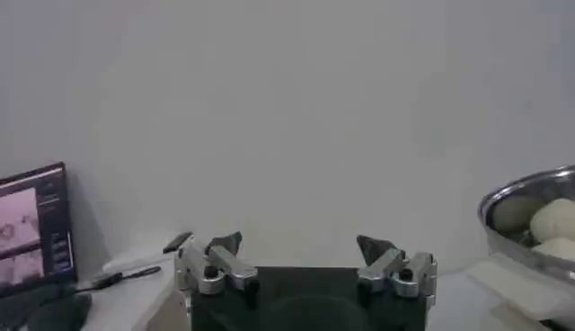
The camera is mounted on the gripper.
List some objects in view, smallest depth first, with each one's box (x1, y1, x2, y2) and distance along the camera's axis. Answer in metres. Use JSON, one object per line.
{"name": "white round object", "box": [531, 199, 575, 243], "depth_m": 0.363}
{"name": "silver metal bowl", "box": [479, 166, 575, 284], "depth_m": 0.394}

